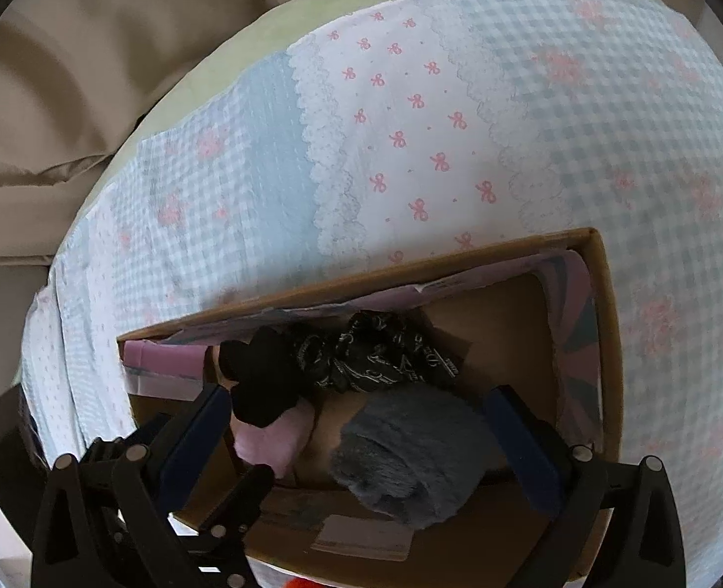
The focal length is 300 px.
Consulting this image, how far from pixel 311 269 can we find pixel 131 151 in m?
0.440

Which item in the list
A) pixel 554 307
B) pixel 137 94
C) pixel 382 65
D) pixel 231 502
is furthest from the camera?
pixel 137 94

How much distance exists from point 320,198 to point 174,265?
0.635 feet

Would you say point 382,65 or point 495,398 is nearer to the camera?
point 495,398

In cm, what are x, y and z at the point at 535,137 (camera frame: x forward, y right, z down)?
(16.0, 11.8, -10.6)

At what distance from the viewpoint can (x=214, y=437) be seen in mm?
89

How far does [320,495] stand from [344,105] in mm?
313

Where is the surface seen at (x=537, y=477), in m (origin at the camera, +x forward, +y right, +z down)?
(0.064, 0.051, 0.052)

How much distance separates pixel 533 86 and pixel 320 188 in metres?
0.184

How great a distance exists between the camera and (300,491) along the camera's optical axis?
0.213m

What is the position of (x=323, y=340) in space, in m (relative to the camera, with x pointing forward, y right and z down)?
(0.192, -0.024, 0.030)

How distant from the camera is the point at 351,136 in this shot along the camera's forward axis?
0.209m

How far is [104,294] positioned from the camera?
0.386 meters

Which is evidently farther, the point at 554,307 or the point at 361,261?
the point at 361,261

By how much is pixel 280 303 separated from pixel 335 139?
15.5 centimetres

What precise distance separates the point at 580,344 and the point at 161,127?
51.3cm

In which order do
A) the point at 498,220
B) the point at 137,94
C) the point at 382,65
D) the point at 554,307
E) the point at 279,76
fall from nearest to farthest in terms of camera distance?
1. the point at 554,307
2. the point at 498,220
3. the point at 382,65
4. the point at 279,76
5. the point at 137,94

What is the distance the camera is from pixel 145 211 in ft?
1.055

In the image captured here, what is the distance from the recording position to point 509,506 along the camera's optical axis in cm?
13.7

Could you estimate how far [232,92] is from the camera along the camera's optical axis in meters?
0.260

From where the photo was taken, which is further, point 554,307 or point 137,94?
point 137,94

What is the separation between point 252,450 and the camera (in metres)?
0.199

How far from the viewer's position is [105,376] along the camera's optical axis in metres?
0.402
